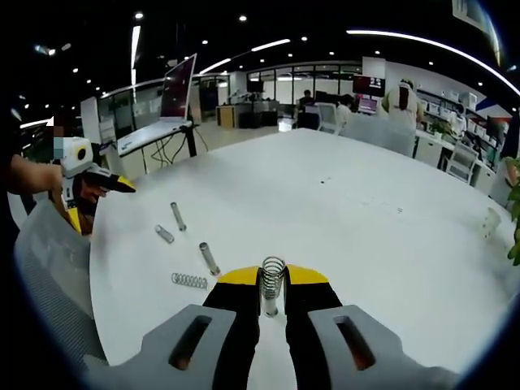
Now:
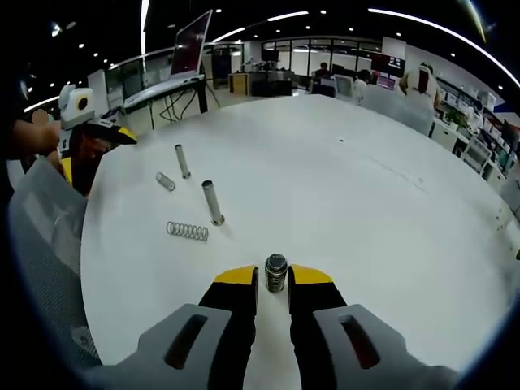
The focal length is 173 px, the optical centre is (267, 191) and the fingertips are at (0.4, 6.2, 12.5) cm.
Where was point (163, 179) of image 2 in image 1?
[162, 232]
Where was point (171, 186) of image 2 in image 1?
[170, 239]
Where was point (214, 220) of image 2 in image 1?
[211, 271]
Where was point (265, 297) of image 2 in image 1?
[263, 321]
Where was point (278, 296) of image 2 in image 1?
[275, 318]
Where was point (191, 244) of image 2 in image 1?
[194, 291]
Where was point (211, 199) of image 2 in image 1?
[207, 257]
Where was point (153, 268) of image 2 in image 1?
[163, 311]
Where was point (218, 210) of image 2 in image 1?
[213, 263]
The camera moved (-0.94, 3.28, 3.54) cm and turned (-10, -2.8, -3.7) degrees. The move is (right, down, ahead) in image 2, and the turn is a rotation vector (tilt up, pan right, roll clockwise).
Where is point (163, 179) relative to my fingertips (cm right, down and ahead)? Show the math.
In image 1: (162, 232)
Lens distortion: too large to triangulate
Depth ≈ 25.4 cm
Right of the camera ≈ -17.6 cm
Down from the camera ≈ -2.1 cm
Offset = (right, down, depth) - fingertips = (-17.6, -2.1, 25.4) - (0.4, 6.2, 12.5) = (-18.0, -8.3, 12.9) cm
Would the fingertips close on that exact spot? no
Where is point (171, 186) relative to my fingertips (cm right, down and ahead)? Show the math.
In image 1: (170, 239)
Lens distortion: too large to triangulate
Depth ≈ 24.2 cm
Right of the camera ≈ -15.1 cm
Down from the camera ≈ -0.8 cm
Offset = (right, down, depth) - fingertips = (-15.1, -0.8, 24.2) - (0.4, 6.2, 12.5) = (-15.5, -7.0, 11.7) cm
Would the fingertips close on that exact spot? no
